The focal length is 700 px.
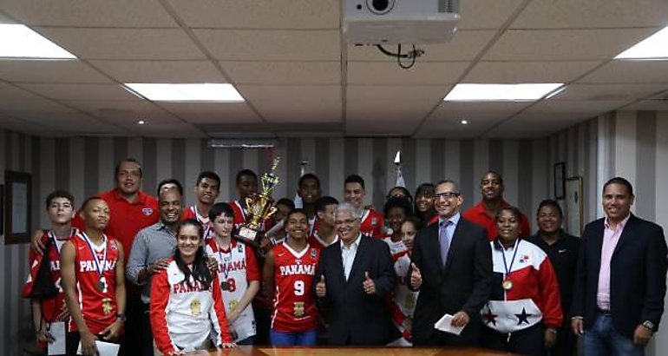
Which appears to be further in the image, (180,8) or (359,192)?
(359,192)

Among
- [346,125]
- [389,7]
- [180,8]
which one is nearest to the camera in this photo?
[389,7]

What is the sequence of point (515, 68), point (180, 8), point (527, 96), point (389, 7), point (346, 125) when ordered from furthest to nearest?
point (346, 125)
point (527, 96)
point (515, 68)
point (180, 8)
point (389, 7)

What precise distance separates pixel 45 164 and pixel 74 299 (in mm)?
4230

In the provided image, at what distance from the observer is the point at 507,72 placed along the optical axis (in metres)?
4.40

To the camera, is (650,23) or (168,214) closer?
(650,23)

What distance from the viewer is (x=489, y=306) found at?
4609mm

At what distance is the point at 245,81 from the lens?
15.5 feet

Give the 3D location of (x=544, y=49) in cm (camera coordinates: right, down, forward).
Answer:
(113, -69, 376)

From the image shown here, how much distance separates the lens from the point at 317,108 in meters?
5.98

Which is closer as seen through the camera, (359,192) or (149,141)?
(359,192)

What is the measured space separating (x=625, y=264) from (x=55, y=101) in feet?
14.2

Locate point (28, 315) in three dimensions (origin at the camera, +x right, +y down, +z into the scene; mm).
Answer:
(-3330, 1498, 7613)

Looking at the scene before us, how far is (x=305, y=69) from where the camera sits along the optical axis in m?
4.30

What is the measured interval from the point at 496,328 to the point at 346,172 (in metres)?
4.06

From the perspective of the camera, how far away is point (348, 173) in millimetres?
8398

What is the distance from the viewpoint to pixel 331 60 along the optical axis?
159 inches

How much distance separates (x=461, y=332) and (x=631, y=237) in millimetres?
1246

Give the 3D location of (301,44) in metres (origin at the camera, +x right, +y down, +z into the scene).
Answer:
(-0.17, -0.70, 3.66)

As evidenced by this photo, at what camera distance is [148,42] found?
11.9ft

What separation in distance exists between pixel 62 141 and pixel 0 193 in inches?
59.7

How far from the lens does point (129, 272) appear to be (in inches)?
187

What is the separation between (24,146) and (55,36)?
4747 mm
